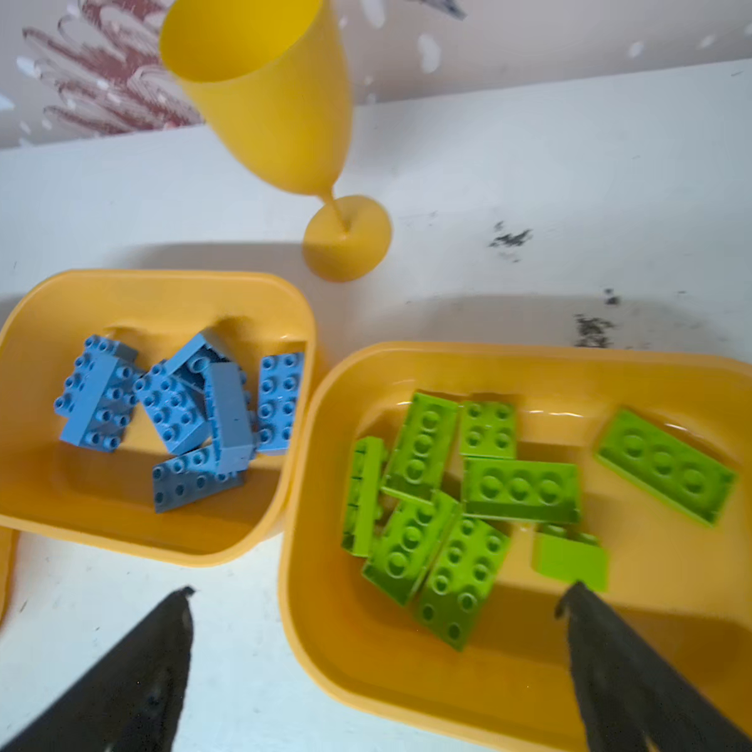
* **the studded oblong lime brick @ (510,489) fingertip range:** 0.17 m
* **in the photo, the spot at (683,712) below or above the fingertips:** below
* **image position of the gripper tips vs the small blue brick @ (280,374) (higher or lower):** lower
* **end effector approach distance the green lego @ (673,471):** 0.12 m
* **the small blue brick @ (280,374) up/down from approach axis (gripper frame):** 0.05 m down
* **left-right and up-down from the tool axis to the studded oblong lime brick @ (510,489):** 0.08 m to the right, then 0.08 m down
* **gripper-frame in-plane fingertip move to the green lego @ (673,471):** 0.16 m to the right, then 0.06 m down
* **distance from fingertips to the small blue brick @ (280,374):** 0.22 m
